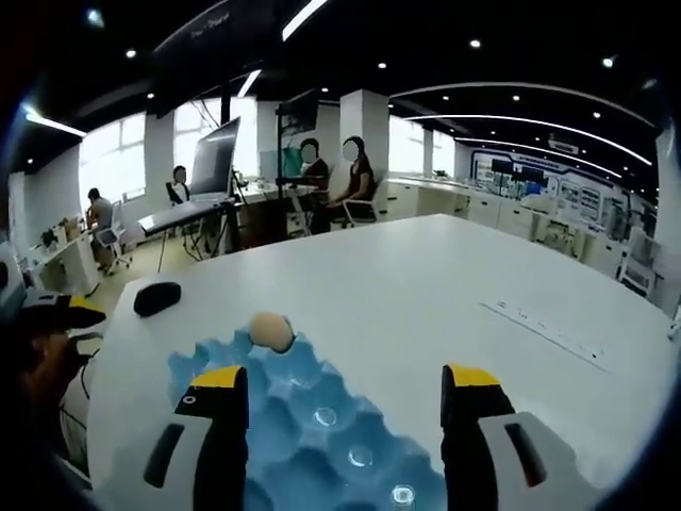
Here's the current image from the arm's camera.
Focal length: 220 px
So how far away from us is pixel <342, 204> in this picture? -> Depth: 81.0 in.
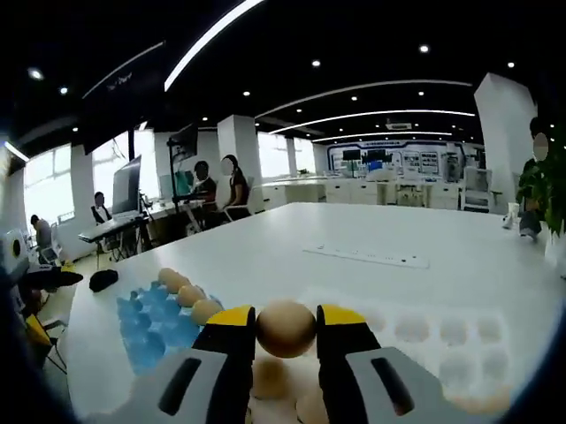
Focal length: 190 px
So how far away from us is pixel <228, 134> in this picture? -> Depth: 156.9 in.
